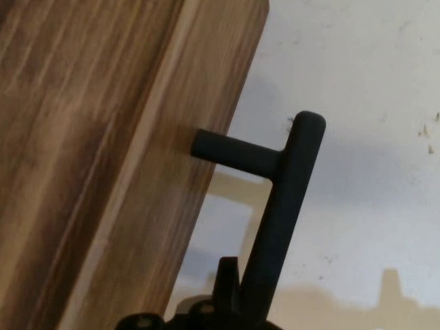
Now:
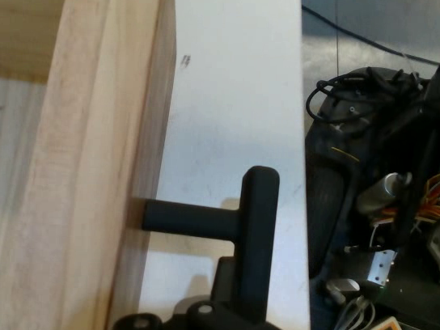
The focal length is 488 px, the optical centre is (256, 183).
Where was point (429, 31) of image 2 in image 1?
out of view
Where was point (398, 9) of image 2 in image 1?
out of view
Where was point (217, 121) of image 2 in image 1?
out of view
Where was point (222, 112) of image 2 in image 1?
out of view
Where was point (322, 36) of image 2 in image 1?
out of view
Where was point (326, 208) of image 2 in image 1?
out of view
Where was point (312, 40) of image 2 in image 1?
out of view
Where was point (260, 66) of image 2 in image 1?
out of view
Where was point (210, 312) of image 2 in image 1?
on the gripper
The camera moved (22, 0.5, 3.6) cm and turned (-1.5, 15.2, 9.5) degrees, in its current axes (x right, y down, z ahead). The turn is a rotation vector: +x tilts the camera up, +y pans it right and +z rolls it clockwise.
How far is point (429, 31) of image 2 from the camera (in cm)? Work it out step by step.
Match in image 1: out of view, so can't triangulate
Estimated depth ≈ 98.2 cm
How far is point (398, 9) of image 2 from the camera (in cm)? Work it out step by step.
Match in image 1: out of view, so can't triangulate
Estimated depth ≈ 98.1 cm
